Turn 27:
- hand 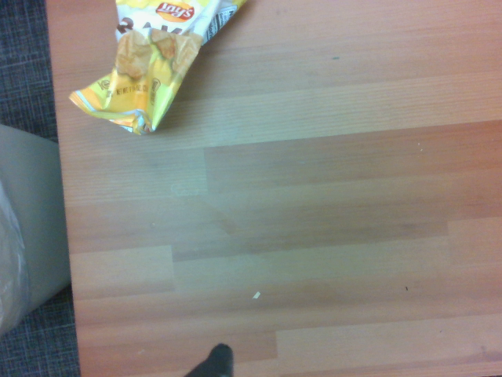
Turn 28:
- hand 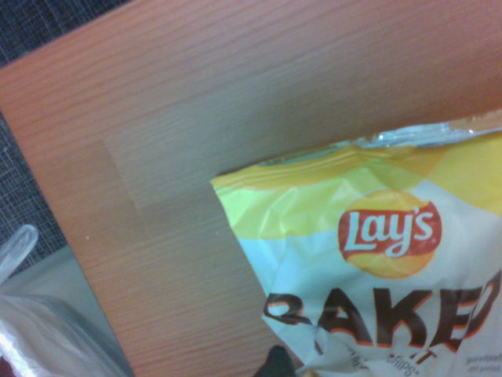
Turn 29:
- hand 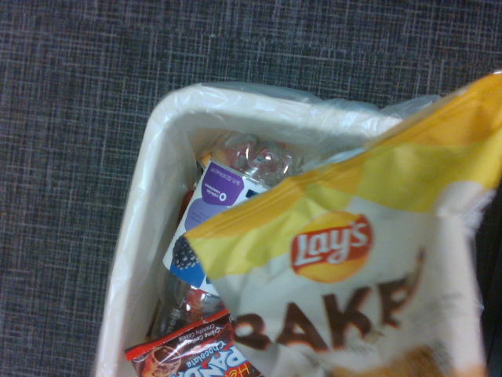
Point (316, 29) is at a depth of 31.5 cm.
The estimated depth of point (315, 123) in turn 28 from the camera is 15.1 cm.
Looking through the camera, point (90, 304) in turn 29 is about 32.9 cm away.
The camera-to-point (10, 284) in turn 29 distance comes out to 33.2 cm.
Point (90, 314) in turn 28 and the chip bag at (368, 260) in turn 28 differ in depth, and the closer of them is the chip bag at (368, 260) in turn 28.
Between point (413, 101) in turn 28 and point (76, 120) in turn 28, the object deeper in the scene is point (76, 120) in turn 28.
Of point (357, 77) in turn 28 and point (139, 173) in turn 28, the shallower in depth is point (357, 77) in turn 28.
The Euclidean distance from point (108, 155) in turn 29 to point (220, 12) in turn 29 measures 12.2 cm.
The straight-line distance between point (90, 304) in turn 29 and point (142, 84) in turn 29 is 15.4 cm.
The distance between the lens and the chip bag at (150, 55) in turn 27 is 37.2 cm.
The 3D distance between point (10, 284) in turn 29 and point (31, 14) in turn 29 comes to 18.6 cm.
